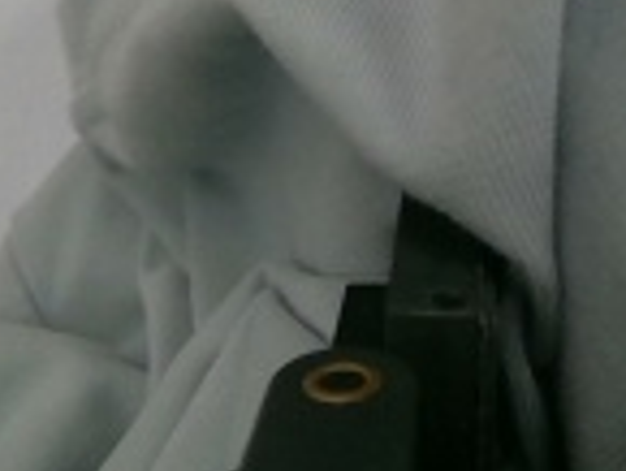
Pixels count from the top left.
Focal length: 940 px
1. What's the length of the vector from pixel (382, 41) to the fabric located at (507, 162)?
0.8 inches
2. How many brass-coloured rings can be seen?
One
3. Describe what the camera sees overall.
Pale grey fabric lies in loose folds and fills most of the view. A dark gripper part reaches in from the bottom edge, partly covered by the cloth. The picture is dim and a bit blurry.
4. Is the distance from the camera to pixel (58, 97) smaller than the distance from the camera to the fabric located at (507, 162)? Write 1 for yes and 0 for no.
0
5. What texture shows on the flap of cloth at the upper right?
Fine diagonal ribbing
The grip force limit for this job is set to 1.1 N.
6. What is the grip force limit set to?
The grip force limit is set to 1.1 N.
